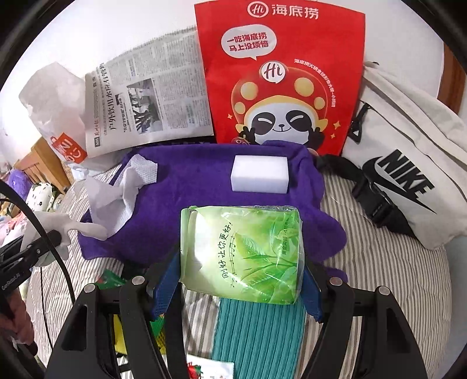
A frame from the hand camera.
> distance the green tissue pack at (x=240, y=253) and the white sponge block at (x=253, y=173)
A: 0.165 metres
B: 0.317 metres
A
> i need the depth for the white sponge block
A: 0.824 metres
B: 0.450 metres
C: 0.246 metres
C
> Which is nearer to us in this shot, the red paper bag at (x=284, y=66) or the green tissue pack?
A: the red paper bag
B: the green tissue pack
B
> How far away from the viewer does the purple towel at (x=193, y=174) sit?
A: 0.300 metres
B: 0.190 metres
A
